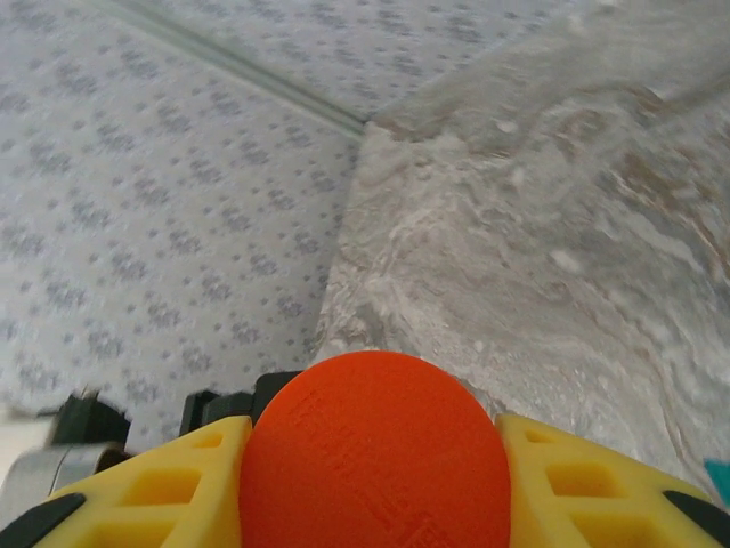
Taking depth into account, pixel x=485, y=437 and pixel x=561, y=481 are 2.0 cm apart.
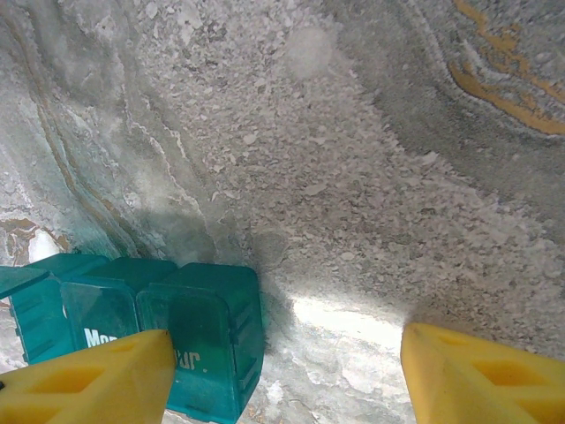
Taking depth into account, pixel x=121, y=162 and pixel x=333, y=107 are 7.2 cm apart.
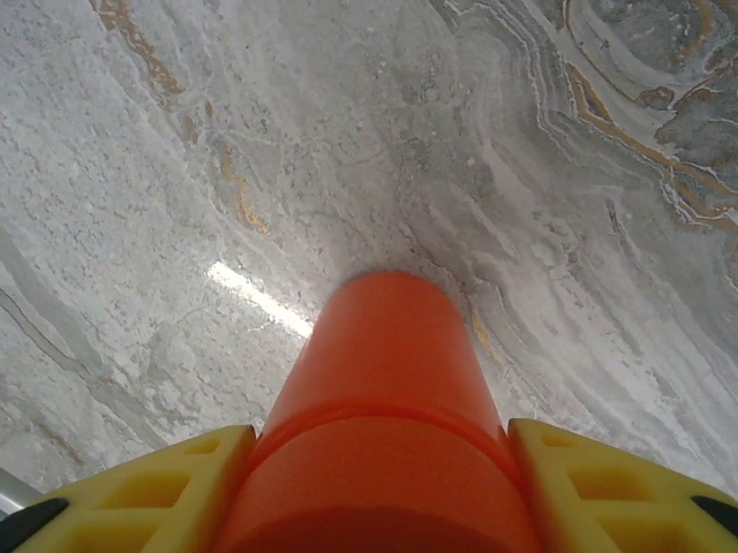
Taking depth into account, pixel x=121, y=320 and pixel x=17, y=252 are 4.7 cm apart.
